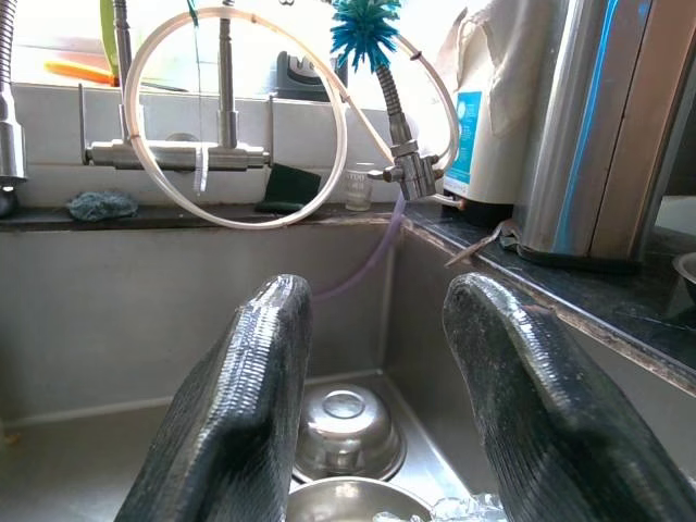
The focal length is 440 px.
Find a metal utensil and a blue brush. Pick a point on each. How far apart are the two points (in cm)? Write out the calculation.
Metal utensil: pixel (339, 499), depth: about 39.7 cm
Blue brush: pixel (363, 32), depth: about 34.8 cm
Gap across the image: about 40.1 cm
Depth gap = 39.7 - 34.8 = 4.9 cm
Distance = sqrt(gap across the image^2 + depth gap^2) = sqrt(40.1^2 + 4.9^2) = 40.4 cm
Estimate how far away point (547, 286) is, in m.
0.35
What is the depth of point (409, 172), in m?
0.40
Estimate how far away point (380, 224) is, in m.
0.54
